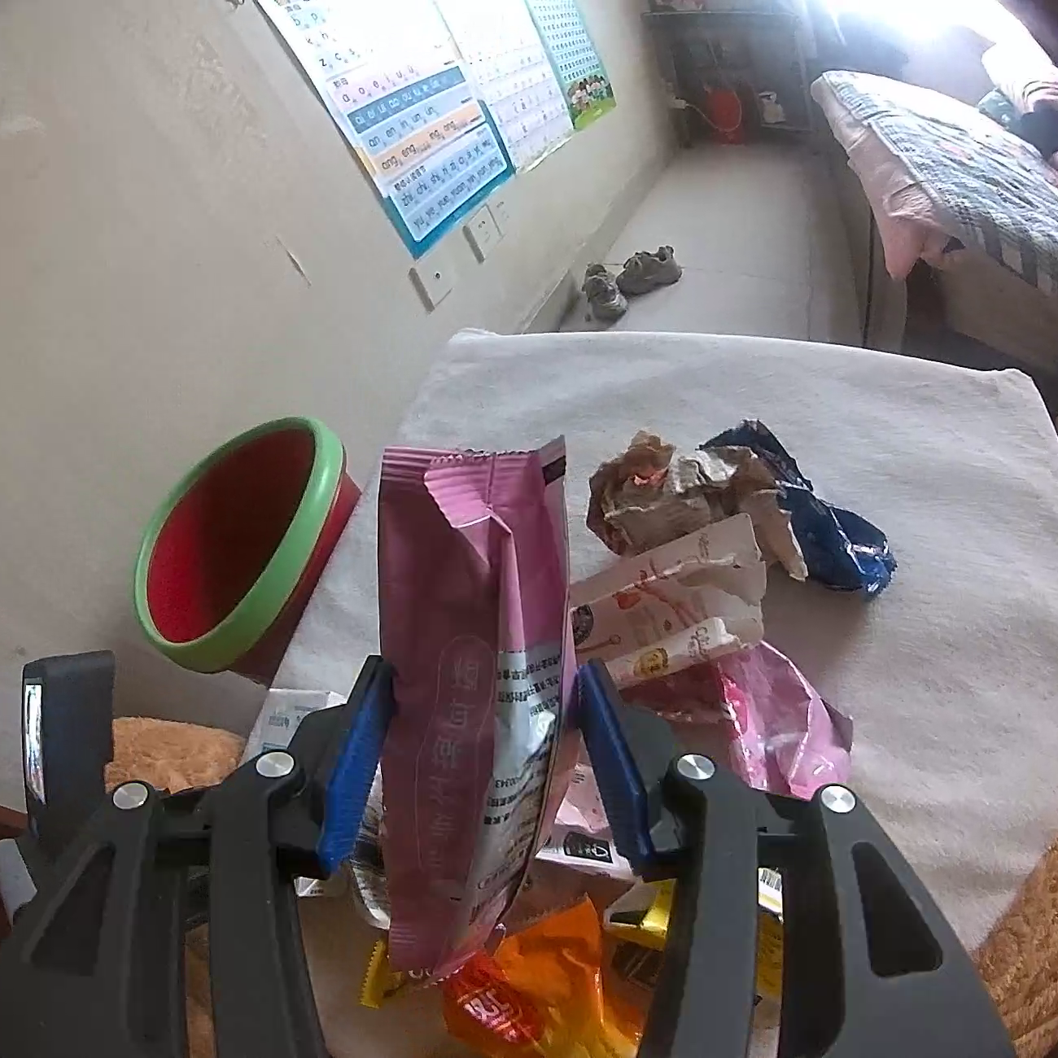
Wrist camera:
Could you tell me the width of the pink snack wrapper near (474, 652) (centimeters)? 3.5 cm
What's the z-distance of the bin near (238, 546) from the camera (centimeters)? 49.9 cm
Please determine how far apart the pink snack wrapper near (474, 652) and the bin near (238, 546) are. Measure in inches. 19.1 in
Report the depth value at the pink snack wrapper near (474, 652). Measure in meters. 0.092 m
